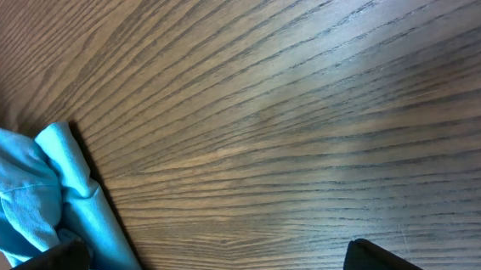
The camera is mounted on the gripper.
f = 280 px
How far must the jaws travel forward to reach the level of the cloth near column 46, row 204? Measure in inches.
5.2
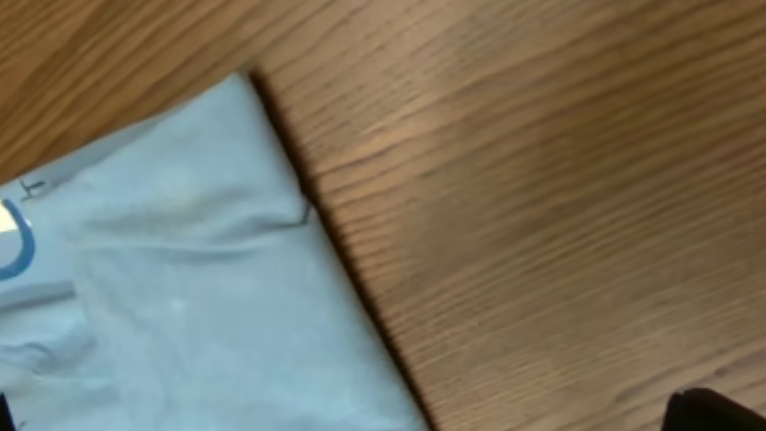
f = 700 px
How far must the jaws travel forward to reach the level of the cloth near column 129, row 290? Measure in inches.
8.7
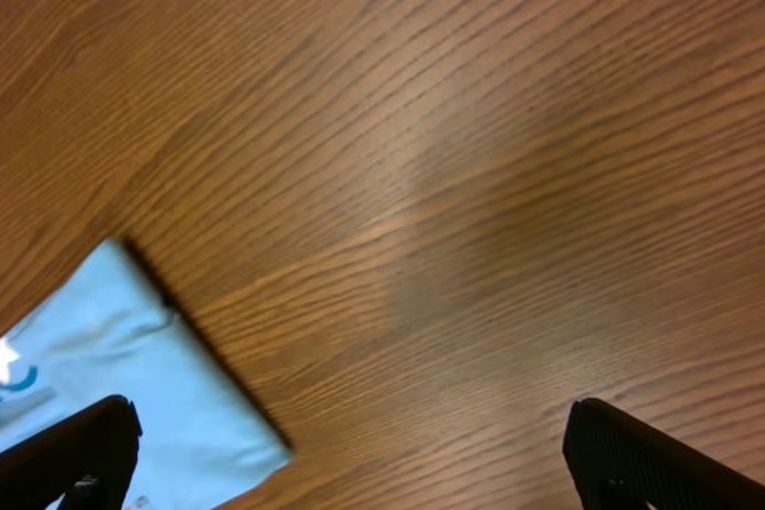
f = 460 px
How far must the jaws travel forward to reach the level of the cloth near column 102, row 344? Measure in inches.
9.1
